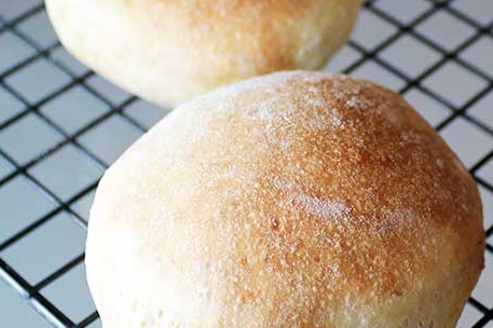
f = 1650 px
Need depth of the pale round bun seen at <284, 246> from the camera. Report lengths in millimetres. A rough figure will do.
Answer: 369 millimetres
